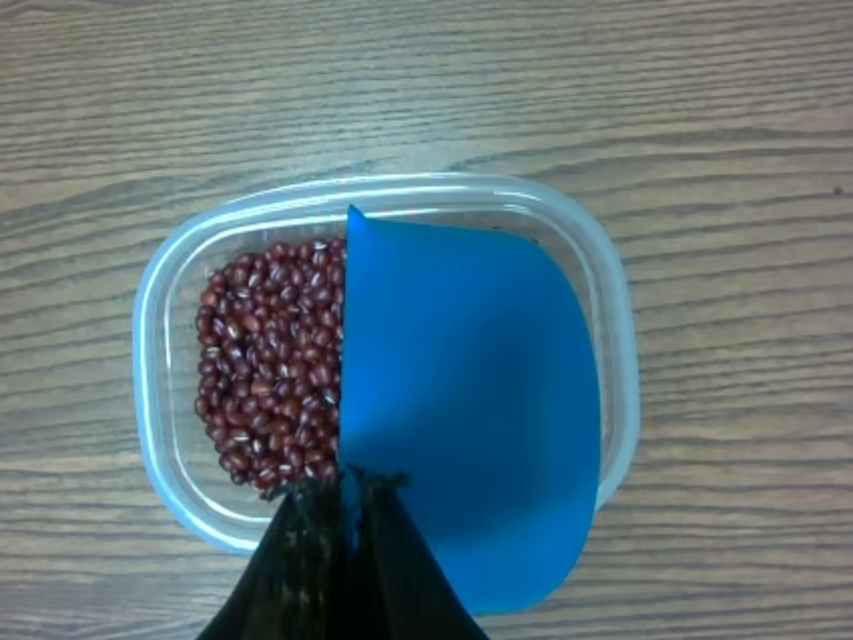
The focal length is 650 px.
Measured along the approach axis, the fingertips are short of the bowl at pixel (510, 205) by 130 millimetres.
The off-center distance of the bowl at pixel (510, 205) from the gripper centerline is 48 millimetres right.
